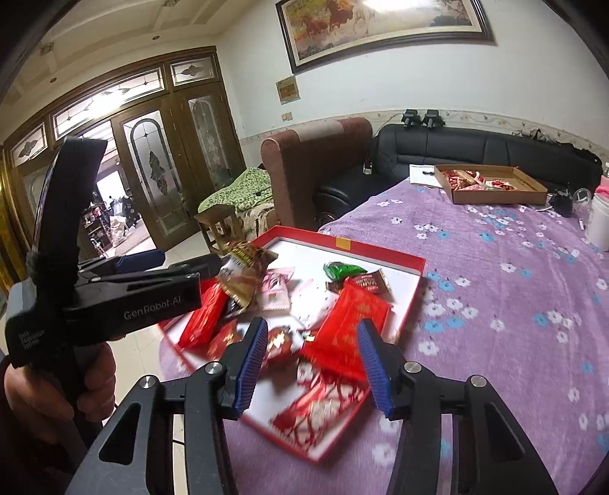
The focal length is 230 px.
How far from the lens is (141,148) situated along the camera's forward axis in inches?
80.13

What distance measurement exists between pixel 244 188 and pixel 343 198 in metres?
1.418

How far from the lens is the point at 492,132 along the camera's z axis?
103.7 centimetres

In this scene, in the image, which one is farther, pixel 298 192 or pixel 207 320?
pixel 298 192

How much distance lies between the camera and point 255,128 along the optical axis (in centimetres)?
273.9

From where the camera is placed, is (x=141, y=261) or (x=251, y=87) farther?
(x=251, y=87)

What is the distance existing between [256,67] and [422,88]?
203.6 cm

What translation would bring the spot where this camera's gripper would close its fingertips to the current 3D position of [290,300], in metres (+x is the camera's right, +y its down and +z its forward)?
(-0.024, 0.010, 0.147)

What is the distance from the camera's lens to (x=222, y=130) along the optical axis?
2783 millimetres

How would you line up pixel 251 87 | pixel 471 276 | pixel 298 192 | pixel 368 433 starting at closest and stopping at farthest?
pixel 368 433 → pixel 471 276 → pixel 298 192 → pixel 251 87

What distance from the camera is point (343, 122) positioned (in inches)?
59.68

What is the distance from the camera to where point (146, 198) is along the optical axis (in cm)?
230.1

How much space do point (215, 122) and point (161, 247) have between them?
1.873m

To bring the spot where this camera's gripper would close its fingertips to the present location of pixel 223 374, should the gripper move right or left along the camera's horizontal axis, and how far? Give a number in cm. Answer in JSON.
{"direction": "left", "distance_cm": 3.4}

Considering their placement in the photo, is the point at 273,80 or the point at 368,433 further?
the point at 273,80

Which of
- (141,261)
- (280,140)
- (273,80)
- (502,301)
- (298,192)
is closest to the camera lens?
(141,261)

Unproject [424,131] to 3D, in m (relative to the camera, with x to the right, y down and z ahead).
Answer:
(0.798, -0.908, 1.304)

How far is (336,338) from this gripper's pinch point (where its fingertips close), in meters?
0.071

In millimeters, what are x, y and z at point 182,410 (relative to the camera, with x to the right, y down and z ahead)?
(-46, 54, 63)

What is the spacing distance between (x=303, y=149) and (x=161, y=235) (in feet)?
7.551

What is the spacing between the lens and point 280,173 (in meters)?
1.318

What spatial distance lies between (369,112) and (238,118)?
2091 millimetres

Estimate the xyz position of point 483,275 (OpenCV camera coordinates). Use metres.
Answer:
(0.243, 0.019, 0.263)

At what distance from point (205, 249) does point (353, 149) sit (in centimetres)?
180.0

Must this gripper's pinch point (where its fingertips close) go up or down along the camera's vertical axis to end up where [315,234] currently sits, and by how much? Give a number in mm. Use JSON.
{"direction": "up", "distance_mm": 79}

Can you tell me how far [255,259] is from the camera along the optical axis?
0.939ft

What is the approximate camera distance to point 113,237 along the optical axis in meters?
3.328
